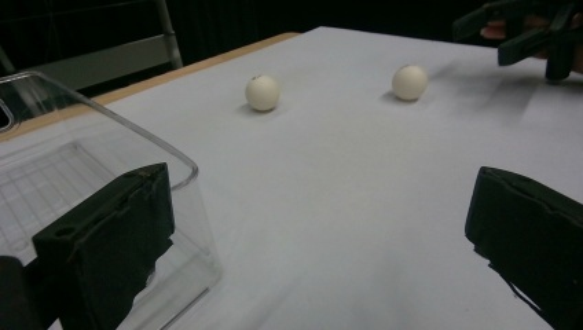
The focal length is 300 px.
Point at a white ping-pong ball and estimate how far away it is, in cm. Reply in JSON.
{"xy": [261, 90], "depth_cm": 33.4}
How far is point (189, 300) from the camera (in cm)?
16.9
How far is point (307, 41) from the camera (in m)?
0.59
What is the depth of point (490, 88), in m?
0.38
